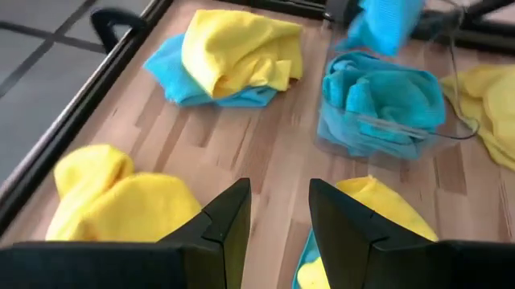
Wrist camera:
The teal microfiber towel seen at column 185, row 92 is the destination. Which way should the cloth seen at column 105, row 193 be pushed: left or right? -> Right
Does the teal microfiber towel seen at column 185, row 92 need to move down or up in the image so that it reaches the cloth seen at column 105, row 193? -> Down
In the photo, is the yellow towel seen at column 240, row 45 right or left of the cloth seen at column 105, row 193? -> Right
